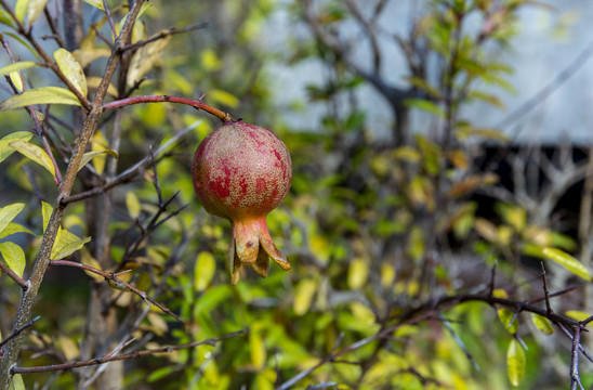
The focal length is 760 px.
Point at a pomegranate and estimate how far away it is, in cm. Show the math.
Pixel: (244, 189)
Edges: (233, 121), (261, 275)
Apparent size = sqrt((261 - 233)**2 + (275 - 121)**2) = 157 px
True size ~ 6.8 cm
Depth = focal length * true size / apparent size = 760 * 6.8 / 157 = 32.9 cm
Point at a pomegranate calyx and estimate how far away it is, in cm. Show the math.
Pixel: (253, 248)
Edges: (239, 220), (265, 276)
Apparent size = sqrt((265 - 239)**2 + (276 - 220)**2) = 62 px
True size ~ 2.8 cm
Depth = focal length * true size / apparent size = 760 * 2.8 / 62 = 34.3 cm
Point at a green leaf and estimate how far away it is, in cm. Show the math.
Pixel: (70, 69)
Edges: (57, 49), (86, 94)
Apparent size = sqrt((86 - 57)**2 + (94 - 49)**2) = 54 px
True size ~ 2.3 cm
Depth = focal length * true size / apparent size = 760 * 2.3 / 54 = 32.4 cm
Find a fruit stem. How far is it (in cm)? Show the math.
Pixel: (170, 100)
Edges: (105, 103), (235, 120)
Apparent size = sqrt((235 - 105)**2 + (120 - 103)**2) = 131 px
True size ~ 5.9 cm
Depth = focal length * true size / apparent size = 760 * 5.9 / 131 = 34.2 cm
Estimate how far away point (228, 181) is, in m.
0.328
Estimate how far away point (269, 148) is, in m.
0.333
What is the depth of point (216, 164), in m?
0.329
